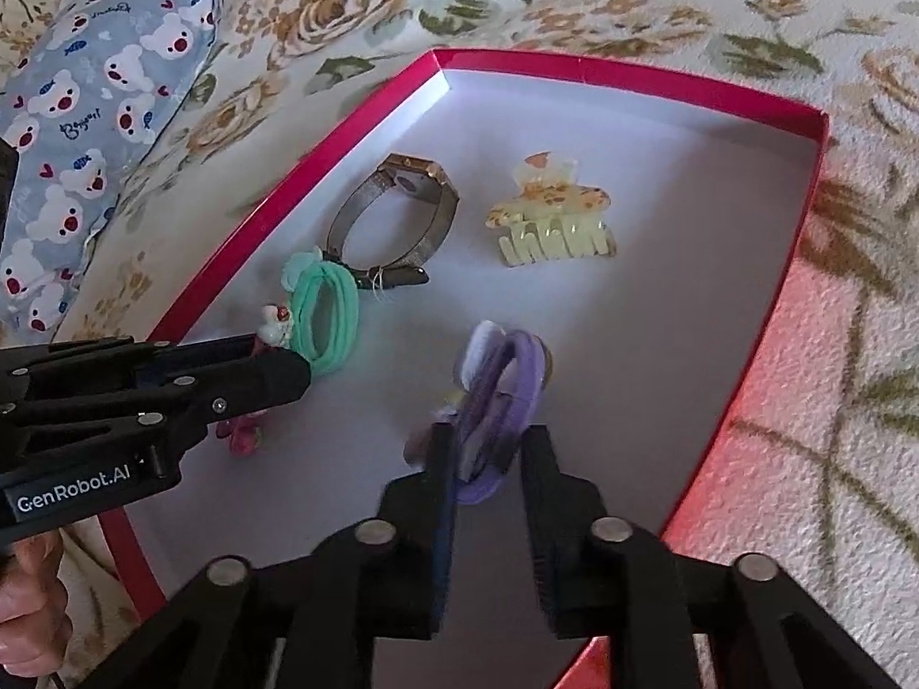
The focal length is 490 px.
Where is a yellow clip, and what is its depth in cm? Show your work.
Pixel: (550, 221)
Edge pixels: (489, 213), (609, 201)
Size in pixels = sqrt((609 - 489)**2 + (213 - 201)**2) = 121 px
Actual size ~ 3.9 cm
Depth = focal length * actual size / size in pixels = 490 * 3.9 / 121 = 15.8 cm
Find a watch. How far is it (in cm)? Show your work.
Pixel: (419, 177)
Edge pixels: (364, 288), (419, 158)
Size in pixels = sqrt((419 - 364)**2 + (288 - 158)**2) = 141 px
Actual size ~ 5.8 cm
Depth = focal length * actual size / size in pixels = 490 * 5.8 / 141 = 20.2 cm
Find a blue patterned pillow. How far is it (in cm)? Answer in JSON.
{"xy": [106, 78], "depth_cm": 40.8}
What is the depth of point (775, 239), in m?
0.140
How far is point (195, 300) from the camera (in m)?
0.195
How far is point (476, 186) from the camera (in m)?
0.205
